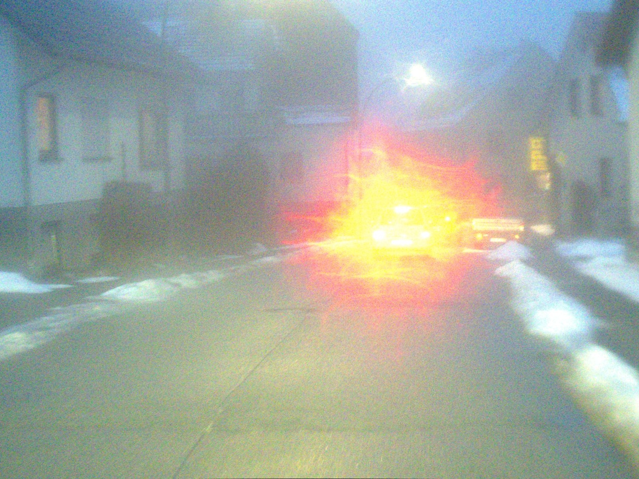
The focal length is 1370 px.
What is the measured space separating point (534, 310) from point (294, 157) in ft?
123

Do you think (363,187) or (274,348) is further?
(363,187)

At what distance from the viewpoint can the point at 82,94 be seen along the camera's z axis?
90.3ft

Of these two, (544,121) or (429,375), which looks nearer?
(429,375)

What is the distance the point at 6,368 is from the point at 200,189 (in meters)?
23.9

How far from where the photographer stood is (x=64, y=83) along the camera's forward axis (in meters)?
26.4

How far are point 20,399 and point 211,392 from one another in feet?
4.92

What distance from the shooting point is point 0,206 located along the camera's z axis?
81.4 feet

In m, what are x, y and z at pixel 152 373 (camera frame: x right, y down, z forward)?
(-1.50, 1.20, 12.31)

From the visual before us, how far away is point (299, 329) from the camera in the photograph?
642 inches

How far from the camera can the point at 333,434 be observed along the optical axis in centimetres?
918

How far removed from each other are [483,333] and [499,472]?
8.33m

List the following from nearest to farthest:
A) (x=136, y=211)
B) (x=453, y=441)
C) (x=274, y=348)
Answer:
(x=453, y=441) → (x=274, y=348) → (x=136, y=211)

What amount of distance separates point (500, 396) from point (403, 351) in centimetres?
329

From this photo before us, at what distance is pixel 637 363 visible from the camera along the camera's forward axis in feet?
42.1

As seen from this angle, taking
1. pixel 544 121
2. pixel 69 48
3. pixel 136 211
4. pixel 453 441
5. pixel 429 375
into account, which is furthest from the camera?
pixel 544 121

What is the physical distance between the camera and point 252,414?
33.2ft

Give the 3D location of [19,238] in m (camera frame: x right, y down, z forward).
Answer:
(-5.45, -0.02, 24.82)

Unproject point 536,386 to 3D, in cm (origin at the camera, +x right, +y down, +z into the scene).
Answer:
(185, 124, 1167)

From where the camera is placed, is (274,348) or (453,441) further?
(274,348)

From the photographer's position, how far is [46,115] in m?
25.4

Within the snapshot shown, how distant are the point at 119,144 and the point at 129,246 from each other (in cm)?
351

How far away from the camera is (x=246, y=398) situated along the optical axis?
35.7 ft
